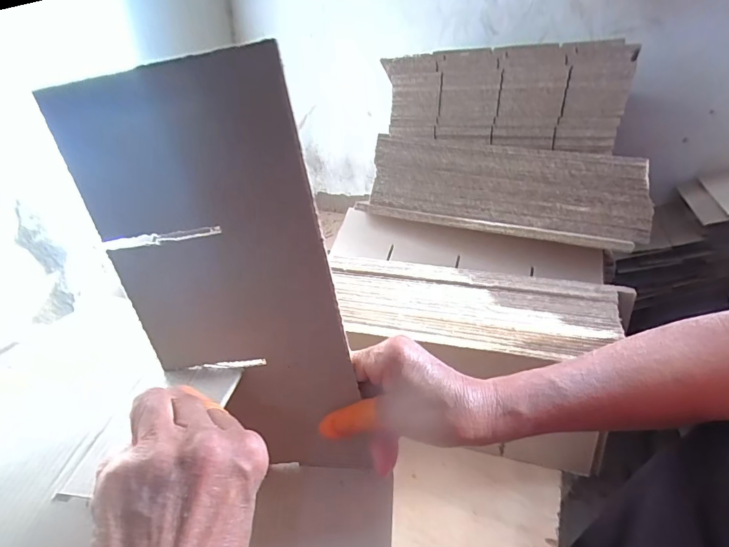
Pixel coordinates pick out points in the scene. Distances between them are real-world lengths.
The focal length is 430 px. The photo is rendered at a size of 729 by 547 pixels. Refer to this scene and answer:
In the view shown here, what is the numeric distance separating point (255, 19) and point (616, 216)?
0.78 metres

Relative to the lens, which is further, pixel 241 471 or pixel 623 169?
pixel 623 169

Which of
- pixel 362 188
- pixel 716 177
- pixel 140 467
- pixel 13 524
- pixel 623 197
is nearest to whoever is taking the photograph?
pixel 140 467

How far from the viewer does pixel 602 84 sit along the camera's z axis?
2.189 ft

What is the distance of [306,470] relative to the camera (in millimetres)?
335

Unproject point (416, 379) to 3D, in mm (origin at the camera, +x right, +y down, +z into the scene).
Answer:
(34, 69, 280)

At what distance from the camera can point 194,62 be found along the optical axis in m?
0.21

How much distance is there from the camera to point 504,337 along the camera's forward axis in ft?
1.41

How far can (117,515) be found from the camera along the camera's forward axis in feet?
0.61

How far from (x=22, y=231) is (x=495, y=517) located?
70.7 centimetres

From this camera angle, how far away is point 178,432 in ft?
0.68

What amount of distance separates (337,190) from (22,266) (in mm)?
617

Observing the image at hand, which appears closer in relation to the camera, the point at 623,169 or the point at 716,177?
the point at 623,169

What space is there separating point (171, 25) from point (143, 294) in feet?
2.68

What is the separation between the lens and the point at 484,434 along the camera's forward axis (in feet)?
0.90

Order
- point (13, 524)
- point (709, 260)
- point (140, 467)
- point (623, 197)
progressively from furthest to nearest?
point (709, 260) → point (623, 197) → point (13, 524) → point (140, 467)

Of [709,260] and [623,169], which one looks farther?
[709,260]

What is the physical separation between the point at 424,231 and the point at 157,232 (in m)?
0.42

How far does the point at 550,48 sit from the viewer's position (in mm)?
675

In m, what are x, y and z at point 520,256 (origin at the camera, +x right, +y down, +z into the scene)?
(0.211, -0.022, 0.581)

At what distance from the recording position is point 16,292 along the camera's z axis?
629 millimetres

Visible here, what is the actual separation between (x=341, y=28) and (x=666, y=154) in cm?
60.0

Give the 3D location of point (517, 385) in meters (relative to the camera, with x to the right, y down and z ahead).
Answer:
(0.102, 0.074, 0.286)
